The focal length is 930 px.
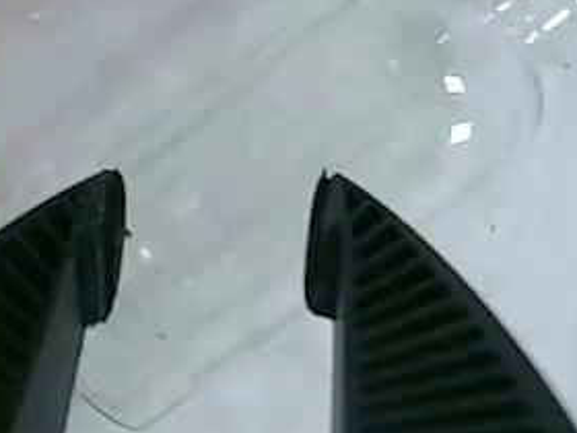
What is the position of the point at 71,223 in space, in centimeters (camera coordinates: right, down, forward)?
(-3.1, 0.1, 13.1)

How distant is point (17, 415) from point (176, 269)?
4.44 inches

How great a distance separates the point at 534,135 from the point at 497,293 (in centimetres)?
3.7

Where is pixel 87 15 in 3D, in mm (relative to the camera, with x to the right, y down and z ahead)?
(-40, -40, 182)

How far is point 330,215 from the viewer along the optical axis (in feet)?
0.446

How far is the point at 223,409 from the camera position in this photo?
22.2 cm

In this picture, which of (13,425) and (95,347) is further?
(95,347)

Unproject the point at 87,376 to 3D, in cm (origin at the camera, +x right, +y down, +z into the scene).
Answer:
(-4.6, 3.7, 21.6)

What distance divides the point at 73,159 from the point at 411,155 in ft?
0.234

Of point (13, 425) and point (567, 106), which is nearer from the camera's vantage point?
point (13, 425)

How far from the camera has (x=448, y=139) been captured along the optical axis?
197 millimetres

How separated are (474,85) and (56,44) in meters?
0.086

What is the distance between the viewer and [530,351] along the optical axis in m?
0.218

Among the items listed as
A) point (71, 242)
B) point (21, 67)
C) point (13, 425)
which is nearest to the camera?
point (13, 425)

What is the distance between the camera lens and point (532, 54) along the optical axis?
0.190 metres

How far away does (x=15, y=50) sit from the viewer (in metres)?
0.184

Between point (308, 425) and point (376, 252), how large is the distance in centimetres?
10.8

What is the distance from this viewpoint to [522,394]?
0.099 meters

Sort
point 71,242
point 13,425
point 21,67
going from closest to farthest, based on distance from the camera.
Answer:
1. point 13,425
2. point 71,242
3. point 21,67

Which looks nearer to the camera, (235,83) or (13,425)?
(13,425)

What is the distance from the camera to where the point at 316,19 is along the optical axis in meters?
0.185

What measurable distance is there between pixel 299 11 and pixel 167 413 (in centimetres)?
9.9

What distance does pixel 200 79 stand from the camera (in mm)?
189
